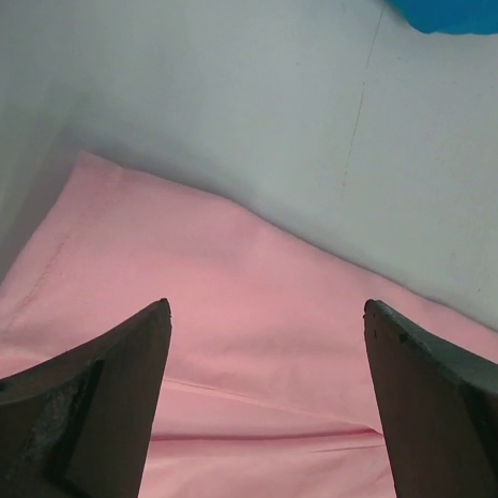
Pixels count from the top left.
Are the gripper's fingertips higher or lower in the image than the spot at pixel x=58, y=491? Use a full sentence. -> In the image, the gripper's fingertips appear higher than the spot at pixel x=58, y=491.
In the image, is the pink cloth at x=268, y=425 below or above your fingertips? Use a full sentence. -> In the image, the pink cloth at x=268, y=425 is below the fingertips.
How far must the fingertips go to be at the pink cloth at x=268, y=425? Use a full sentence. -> The distance separating the pink cloth at x=268, y=425 from the fingertips is 0.168 metres.
